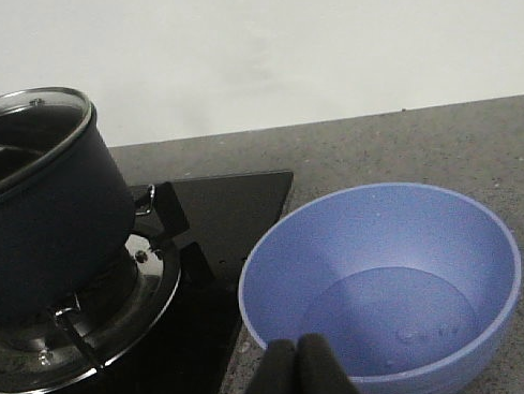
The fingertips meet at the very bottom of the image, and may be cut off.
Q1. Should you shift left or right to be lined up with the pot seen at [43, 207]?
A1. left

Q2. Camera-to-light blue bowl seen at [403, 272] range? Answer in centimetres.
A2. 34.9 centimetres

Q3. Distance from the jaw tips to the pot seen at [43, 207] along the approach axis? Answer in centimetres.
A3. 19.2 centimetres

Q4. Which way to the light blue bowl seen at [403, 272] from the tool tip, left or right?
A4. right

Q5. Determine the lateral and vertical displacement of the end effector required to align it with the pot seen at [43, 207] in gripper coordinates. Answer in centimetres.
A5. left: 14.4 centimetres, down: 2.1 centimetres

